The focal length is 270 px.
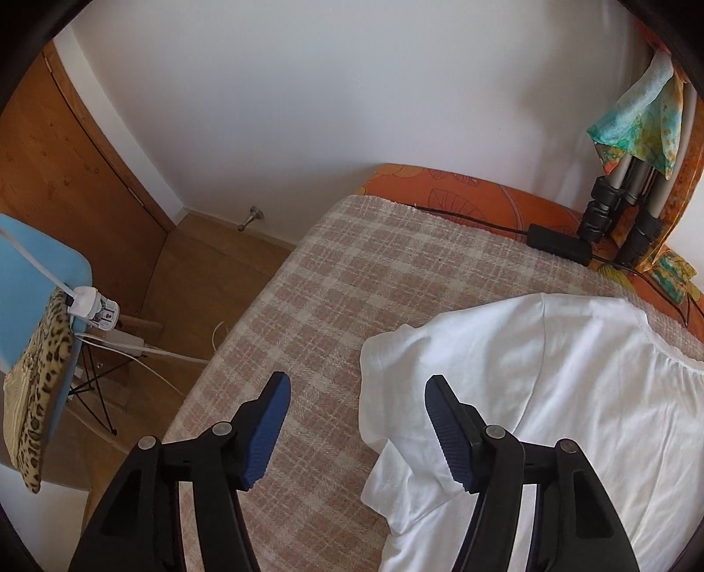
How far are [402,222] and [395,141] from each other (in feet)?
0.427

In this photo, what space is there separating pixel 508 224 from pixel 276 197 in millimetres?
517

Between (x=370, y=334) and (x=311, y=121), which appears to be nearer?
(x=370, y=334)

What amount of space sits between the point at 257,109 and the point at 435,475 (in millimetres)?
526

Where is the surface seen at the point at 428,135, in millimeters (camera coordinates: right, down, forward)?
(84, -196, 260)

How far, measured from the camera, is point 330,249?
25.9 cm

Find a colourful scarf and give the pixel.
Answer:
(639, 132)

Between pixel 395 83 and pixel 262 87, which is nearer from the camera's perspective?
pixel 395 83

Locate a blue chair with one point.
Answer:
(31, 282)

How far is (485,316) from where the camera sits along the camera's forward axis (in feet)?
0.567

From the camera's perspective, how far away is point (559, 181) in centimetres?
20.2

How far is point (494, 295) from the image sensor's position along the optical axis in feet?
0.629

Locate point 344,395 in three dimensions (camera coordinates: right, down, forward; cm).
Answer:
(-0.7, 6.3, 18.4)

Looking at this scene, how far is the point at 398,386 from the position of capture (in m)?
0.159

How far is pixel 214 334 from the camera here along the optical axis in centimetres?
72.9

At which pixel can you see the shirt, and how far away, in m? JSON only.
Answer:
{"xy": [572, 396], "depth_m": 0.136}

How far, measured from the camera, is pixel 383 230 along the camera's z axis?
0.254m

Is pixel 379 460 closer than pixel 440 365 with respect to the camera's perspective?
Yes

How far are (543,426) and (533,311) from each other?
85 mm

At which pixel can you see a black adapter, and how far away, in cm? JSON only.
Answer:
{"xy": [559, 242], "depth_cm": 18.9}

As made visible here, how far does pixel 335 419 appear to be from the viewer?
176 millimetres
